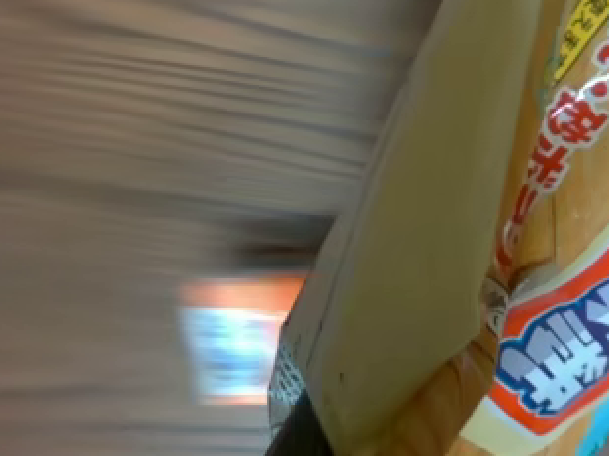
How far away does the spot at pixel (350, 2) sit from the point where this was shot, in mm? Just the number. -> 212
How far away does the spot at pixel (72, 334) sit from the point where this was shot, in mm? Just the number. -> 274
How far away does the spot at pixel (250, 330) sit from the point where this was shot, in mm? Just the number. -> 259
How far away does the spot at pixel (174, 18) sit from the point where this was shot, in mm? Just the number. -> 224
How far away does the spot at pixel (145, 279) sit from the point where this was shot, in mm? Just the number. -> 260
